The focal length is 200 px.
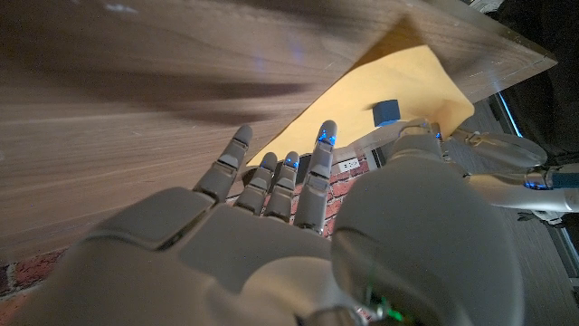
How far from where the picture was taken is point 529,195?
0.758 feet

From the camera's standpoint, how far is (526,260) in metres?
1.430

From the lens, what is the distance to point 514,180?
23.9cm

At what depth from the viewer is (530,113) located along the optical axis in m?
1.074

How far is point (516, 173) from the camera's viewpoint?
0.781ft

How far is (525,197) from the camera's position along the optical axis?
23.5 centimetres

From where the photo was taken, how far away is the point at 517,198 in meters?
0.241

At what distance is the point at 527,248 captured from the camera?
1.419 meters
